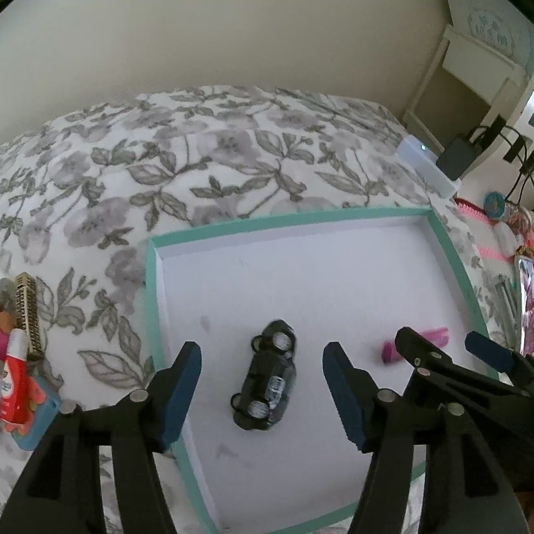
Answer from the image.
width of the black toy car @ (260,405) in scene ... 3 centimetres
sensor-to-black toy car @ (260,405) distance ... 13 centimetres
